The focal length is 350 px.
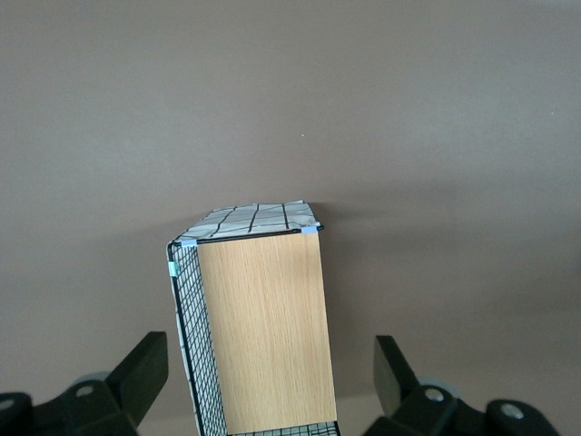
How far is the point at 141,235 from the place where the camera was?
56.1 centimetres

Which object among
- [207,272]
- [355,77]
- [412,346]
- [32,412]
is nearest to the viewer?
[32,412]

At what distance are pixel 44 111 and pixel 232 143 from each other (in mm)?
288

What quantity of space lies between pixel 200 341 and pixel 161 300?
0.736ft

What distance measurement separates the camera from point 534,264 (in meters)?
0.59

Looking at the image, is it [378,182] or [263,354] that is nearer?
[263,354]

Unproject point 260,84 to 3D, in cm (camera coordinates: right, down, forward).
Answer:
(-4.9, -21.0, 53.3)

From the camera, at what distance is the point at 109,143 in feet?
1.77

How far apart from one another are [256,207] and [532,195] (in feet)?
1.48

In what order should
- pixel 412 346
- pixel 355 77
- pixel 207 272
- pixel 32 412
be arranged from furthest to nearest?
pixel 412 346 > pixel 355 77 > pixel 207 272 > pixel 32 412

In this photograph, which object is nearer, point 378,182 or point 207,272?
point 207,272

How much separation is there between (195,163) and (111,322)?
0.981ft

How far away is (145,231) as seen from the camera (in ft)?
1.84

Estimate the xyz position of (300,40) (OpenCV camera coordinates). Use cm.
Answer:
(1.0, -27.3, 52.5)

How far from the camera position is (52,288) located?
0.57m

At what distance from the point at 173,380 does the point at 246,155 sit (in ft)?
1.34

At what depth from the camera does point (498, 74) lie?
21.34 inches

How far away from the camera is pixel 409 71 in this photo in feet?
1.76

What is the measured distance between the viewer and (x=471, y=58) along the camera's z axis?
53.7 cm

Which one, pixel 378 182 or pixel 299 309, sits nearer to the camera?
pixel 299 309

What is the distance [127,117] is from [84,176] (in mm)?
114

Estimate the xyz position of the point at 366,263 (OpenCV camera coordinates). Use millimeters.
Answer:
(121, 68, 581)

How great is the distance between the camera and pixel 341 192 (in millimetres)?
562
